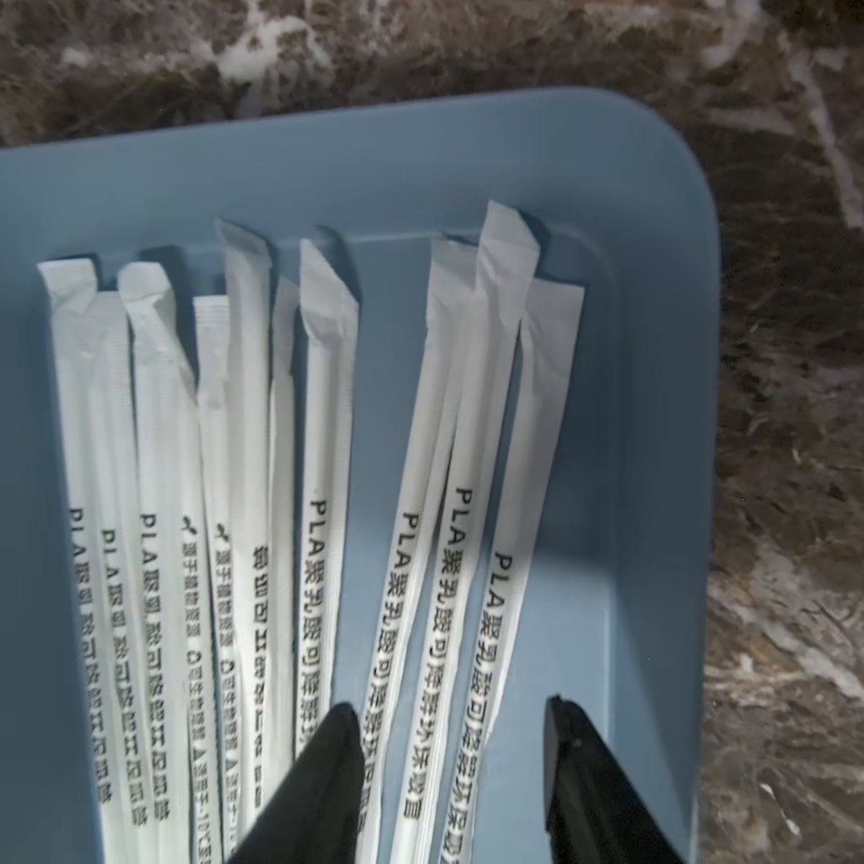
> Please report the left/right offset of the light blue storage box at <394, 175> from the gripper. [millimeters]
13 millimeters left
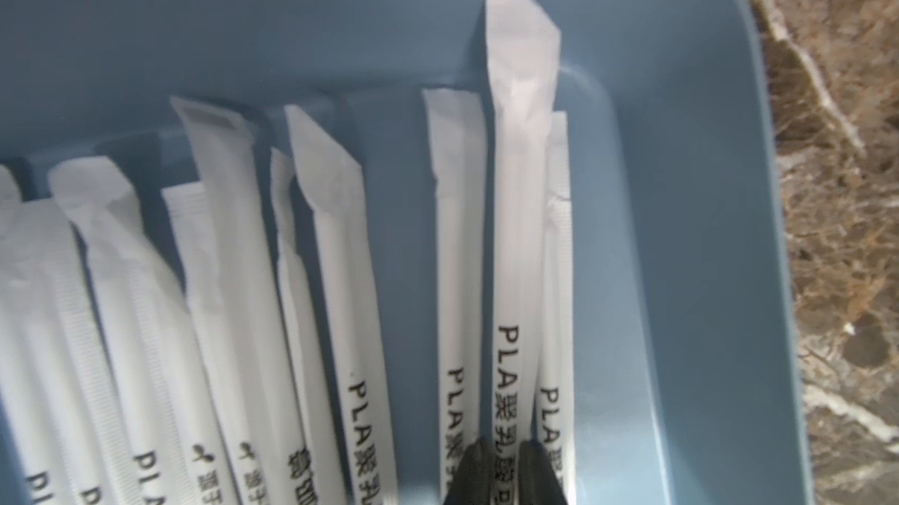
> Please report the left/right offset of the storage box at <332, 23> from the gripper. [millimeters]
31 millimeters left
